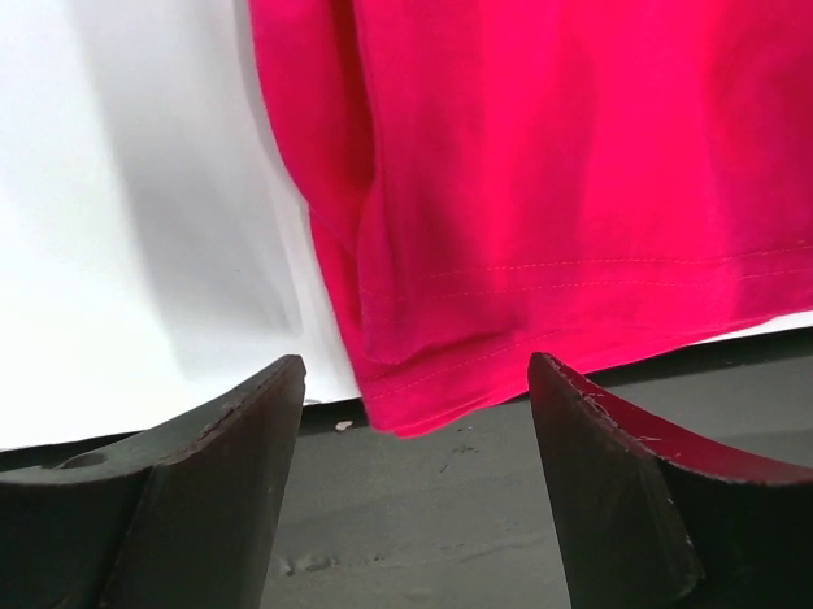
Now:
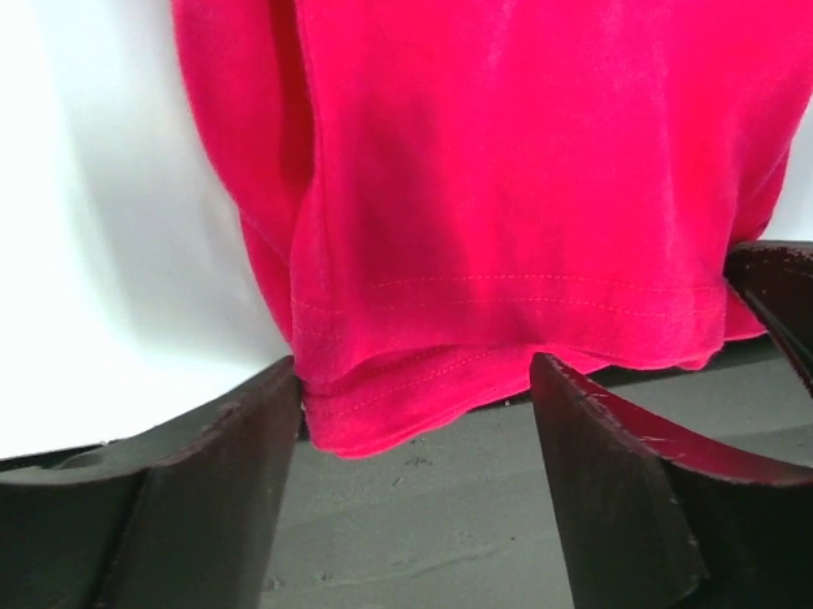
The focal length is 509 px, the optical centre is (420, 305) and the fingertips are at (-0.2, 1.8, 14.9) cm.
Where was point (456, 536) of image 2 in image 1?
[502, 524]
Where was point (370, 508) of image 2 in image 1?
[420, 493]
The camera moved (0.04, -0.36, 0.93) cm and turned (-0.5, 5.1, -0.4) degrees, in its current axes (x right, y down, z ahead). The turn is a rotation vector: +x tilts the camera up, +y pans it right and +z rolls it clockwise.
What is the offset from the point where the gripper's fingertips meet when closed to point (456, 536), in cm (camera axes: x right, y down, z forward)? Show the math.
In image 1: (502, 524)
Lens distortion: small
With the camera's turn undone = (502, 524) rotated by (0.5, -5.1, 0.4) degrees = (454, 517)
Parallax in y = 517 − 536 = -19 px
Pixels from centre = 517 − 305 = 212 px
Depth = (focal length × move down − pixels from centre × move ahead) / parallax = (509 × (-0.36) − 212 × 0.93) / (-19) = (-183.24 − 197.16) / (-19) = -380.4 / (-19) = 20.0 cm
Right of the camera = (x − centre x) × depth / focal length = (456 − 420) × 20.0 / 509 = 1.4 cm
Down from the camera = (y − centre y) × depth / focal length = (536 − 305) × 20.0 / 509 = 9.1 cm
Offset = (right, down, depth) − fingertips = (1.4, 9.1, 20.0) − (-0.2, 1.8, 14.9) = (1.6, 7.3, 5.1) cm
Between the fingers? no
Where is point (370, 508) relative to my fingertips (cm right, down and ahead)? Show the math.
In image 1: (420, 493)
Lens distortion: small
With the camera's turn undone = (420, 493) rotated by (0.5, -5.1, 0.4) degrees = (373, 489)
Parallax in y = 489 − 508 = -19 px
Pixels from centre = 489 − 305 = 184 px
Depth = (focal length × move down − pixels from centre × move ahead) / parallax = (509 × (-0.36) − 184 × 0.93) / (-19) = (-183.24 − 171.12) / (-19) = -354.36 / (-19) = 18.7 cm
Right of the camera = (x − centre x) × depth / focal length = (370 − 420) × 18.7 / 509 = -1.8 cm
Down from the camera = (y − centre y) × depth / focal length = (508 − 305) × 18.7 / 509 = 7.5 cm
Offset = (right, down, depth) − fingertips = (-1.8, 7.5, 18.7) − (-0.2, 1.8, 14.9) = (-1.6, 5.7, 3.8) cm
Between the fingers? no
